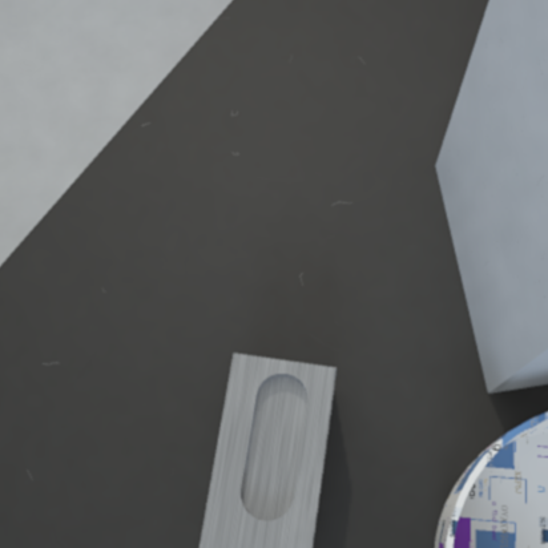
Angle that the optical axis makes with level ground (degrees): 72°
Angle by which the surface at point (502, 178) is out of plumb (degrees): 0°
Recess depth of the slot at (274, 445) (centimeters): 1.1 centimeters
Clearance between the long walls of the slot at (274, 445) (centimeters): 3.0 centimeters
